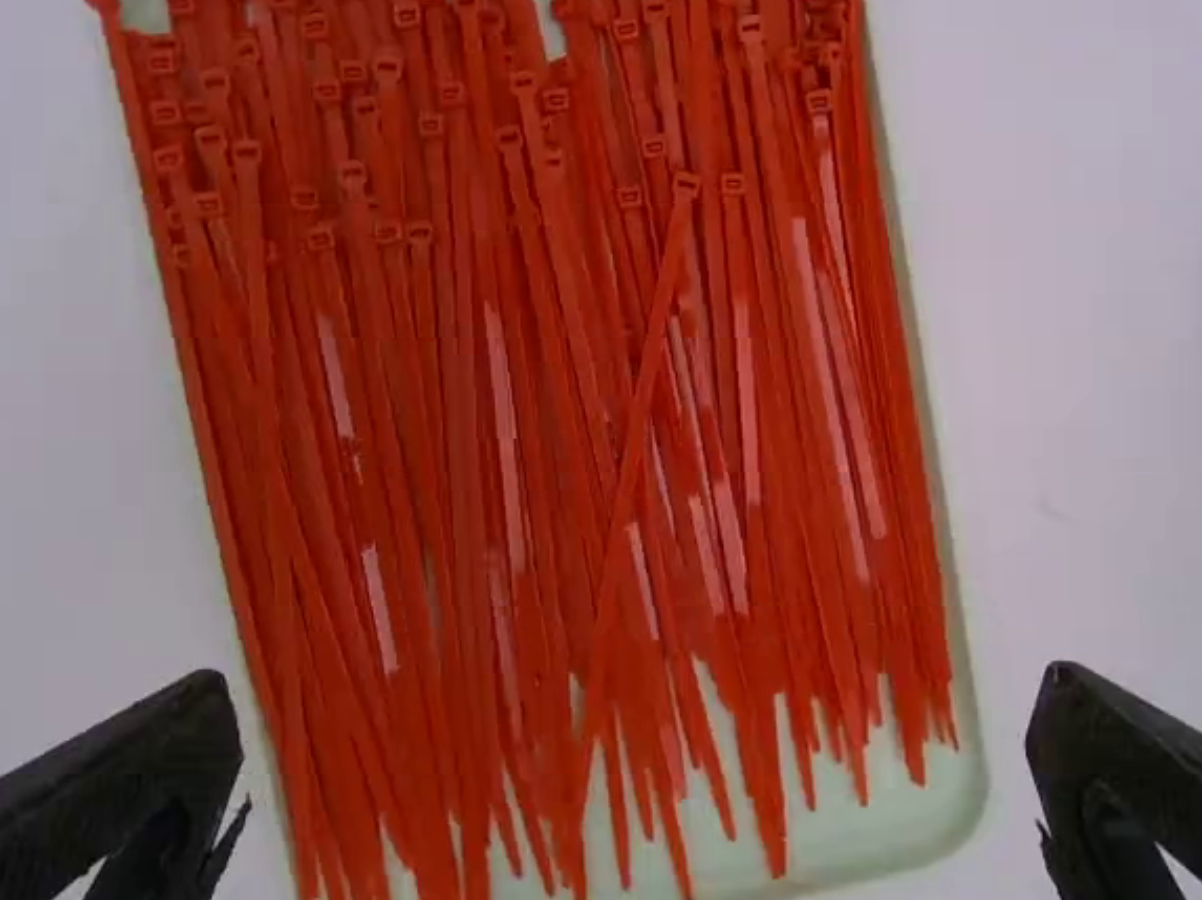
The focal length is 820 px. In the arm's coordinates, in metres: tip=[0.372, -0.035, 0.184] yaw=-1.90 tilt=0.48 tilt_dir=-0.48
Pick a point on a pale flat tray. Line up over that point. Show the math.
Pale flat tray: pixel (930, 815)
Going straight down, the gripper lands at: (591, 515)
Gap right in the picture ≈ 0.134 m
Gap up in the picture ≈ -0.123 m
Picture right, in the arm's axes = (cos(yaw), sin(yaw)) = (cos(-1.90), sin(-1.90)) = (-0.323, -0.946)
Picture up, in the arm's axes = (-sin(yaw), cos(yaw)) = (0.946, -0.323)
Move = gap right × picture right + gap up × picture up = 0.134 × (-0.323, -0.946) + (-0.123) × (0.946, -0.323) = (-0.160, -0.087) m
Target = tip + move = (0.372, -0.035) + (-0.160, -0.087) = (0.212, -0.122) m
Distance to move = √((-0.160)² + (-0.087)²) = 0.182 m
Lined up to begin with (within 0.02 m)? 0.182 ≥ 0.02, so no
